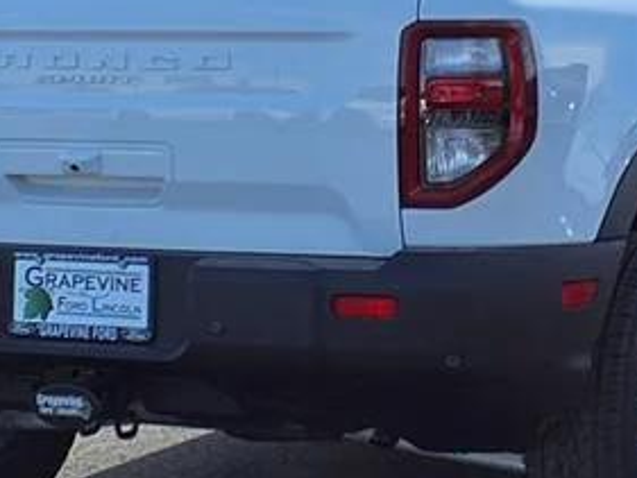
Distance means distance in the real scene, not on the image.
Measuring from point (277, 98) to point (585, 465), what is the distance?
1.07 meters

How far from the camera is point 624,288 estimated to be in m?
4.01

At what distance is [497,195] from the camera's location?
143 inches

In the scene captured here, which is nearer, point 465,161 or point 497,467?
point 465,161

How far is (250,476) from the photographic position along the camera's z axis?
5.55 metres

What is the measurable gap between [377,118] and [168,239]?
21.3 inches

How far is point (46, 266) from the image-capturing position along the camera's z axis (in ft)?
13.0

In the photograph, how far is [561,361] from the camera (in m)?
3.75

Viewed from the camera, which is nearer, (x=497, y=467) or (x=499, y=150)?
(x=499, y=150)

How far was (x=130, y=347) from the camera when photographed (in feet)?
12.6

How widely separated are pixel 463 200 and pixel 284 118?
416mm

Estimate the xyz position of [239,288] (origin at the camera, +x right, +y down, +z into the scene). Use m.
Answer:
(-0.16, 0.10, 3.72)

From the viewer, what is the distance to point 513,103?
361cm

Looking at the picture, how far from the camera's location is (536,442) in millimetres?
3999

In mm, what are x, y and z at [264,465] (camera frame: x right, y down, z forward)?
(-168, 705, 5682)

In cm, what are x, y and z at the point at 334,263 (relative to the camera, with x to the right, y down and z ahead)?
(3, 5, 370)

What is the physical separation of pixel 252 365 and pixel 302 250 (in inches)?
10.2

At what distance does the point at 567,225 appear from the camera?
374cm

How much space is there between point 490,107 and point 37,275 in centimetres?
108

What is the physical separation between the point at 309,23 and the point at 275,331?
2.09ft
